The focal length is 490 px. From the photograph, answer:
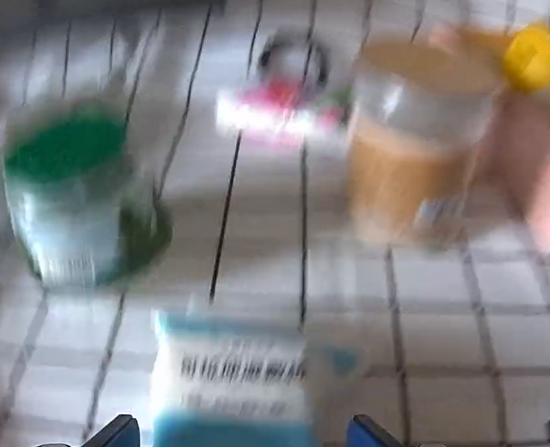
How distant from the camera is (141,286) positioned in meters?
0.262

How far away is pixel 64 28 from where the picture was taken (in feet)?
1.109

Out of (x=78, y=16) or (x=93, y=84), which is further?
(x=93, y=84)

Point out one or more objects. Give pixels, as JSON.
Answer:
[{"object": "soft blue-and-white packet", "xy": [239, 430]}]

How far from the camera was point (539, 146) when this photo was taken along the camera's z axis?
0.274 meters

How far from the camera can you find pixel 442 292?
0.258 m

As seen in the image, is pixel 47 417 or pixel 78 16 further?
pixel 78 16

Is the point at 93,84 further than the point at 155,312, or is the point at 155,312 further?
the point at 93,84

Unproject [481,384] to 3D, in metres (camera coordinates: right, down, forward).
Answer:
(0.103, 0.075, 0.217)

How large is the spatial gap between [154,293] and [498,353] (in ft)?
0.612

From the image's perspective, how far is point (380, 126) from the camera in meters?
0.232

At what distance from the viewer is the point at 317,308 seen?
252 mm

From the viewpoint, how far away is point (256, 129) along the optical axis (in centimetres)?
35.7

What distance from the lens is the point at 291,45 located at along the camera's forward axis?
0.393 metres

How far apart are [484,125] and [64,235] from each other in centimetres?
20.5

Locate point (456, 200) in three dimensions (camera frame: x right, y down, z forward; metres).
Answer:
(0.095, -0.015, 0.247)

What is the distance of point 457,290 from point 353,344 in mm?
71

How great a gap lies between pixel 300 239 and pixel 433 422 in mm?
130
